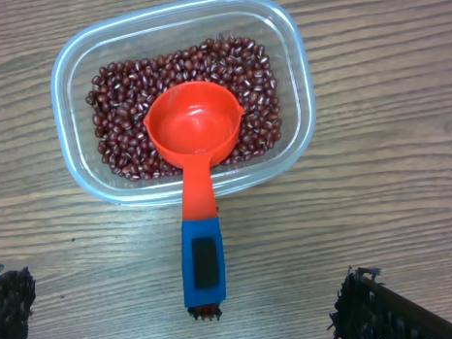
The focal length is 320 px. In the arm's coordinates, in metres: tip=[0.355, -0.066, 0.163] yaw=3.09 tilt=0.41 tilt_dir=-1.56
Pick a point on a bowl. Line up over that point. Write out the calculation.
Bowl: at (156, 30)
Spot straight below the gripper: (193, 233)
Error right in the image ≈ -0.025 m
Error up in the image ≈ 0.124 m
Image right, in the arm's axes = (cos(yaw), sin(yaw)) = (cos(3.09), sin(3.09)) = (-0.999, 0.052)
Image up, in the arm's axes = (-sin(yaw), cos(yaw)) = (-0.052, -0.999)
Move = error right × image right + error up × image up = -0.025 × (-0.999, 0.052) + 0.124 × (-0.052, -0.999) = (0.019, -0.125) m
Target = tip + move = (0.355, -0.066) + (0.019, -0.125) = (0.374, -0.191) m
Length of the move = √(0.019² + (-0.125)²) = 0.126 m
Lined up already (within 0.02 m)? 0.126 ≥ 0.02, so no
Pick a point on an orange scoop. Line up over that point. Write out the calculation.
Orange scoop: at (193, 118)
Spot straight below the gripper: (193, 233)
Error right in the image ≈ -0.002 m
Error up in the image ≈ 0.073 m
Image right, in the arm's axes = (cos(yaw), sin(yaw)) = (cos(3.09), sin(3.09)) = (-0.999, 0.052)
Image up, in the arm's axes = (-sin(yaw), cos(yaw)) = (-0.052, -0.999)
Move = error right × image right + error up × image up = -0.002 × (-0.999, 0.052) + 0.073 × (-0.052, -0.999) = (-0.002, -0.073) m
Target = tip + move = (0.355, -0.066) + (-0.002, -0.073) = (0.353, -0.139) m
Length of the move = √((-0.002)² + (-0.073)²) = 0.073 m
Lined up already (within 0.02 m)? 0.073 ≥ 0.02, so no
